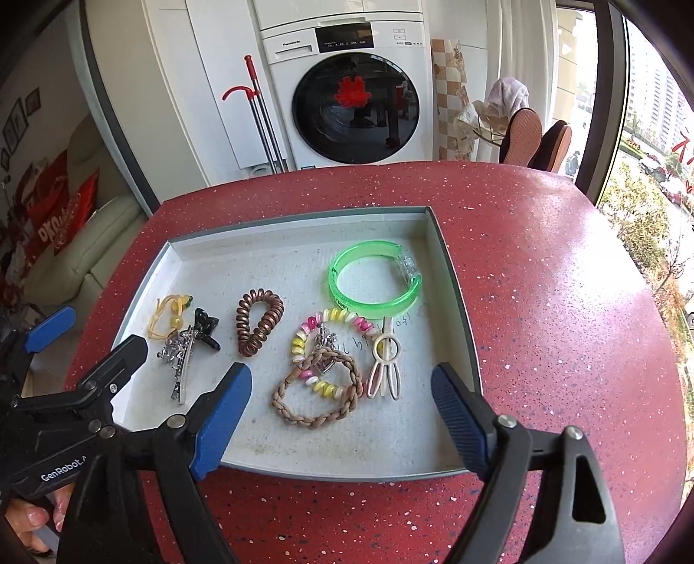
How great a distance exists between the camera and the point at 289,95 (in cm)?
80.4

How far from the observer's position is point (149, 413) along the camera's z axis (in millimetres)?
173

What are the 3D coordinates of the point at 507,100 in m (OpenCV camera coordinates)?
(0.517, -0.602, 0.527)

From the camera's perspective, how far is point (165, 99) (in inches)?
20.97

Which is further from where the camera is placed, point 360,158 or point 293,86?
point 360,158

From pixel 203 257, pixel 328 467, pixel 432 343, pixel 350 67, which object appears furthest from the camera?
pixel 350 67

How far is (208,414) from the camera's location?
2.86 inches

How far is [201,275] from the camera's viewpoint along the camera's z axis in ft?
0.864

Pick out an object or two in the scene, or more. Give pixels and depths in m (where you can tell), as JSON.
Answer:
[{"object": "bead bracelet", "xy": [330, 347]}, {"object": "red tabletop", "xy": [542, 269], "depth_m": 0.206}, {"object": "brown coil", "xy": [258, 321]}, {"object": "white clip", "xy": [384, 369], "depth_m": 0.166}, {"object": "green bangle", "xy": [375, 282]}, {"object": "braid", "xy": [317, 395], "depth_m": 0.169}]

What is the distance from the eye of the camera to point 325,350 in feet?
0.565

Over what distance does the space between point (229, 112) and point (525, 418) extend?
1.266m

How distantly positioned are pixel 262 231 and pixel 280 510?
0.242 meters

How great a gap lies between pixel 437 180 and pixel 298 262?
220mm

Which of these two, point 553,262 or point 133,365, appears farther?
point 553,262

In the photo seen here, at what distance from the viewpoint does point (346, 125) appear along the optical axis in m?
0.907

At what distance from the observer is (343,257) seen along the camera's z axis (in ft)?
0.744

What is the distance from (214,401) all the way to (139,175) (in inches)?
43.92

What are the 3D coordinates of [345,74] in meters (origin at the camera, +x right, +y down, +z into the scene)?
(0.020, -0.814, 0.730)
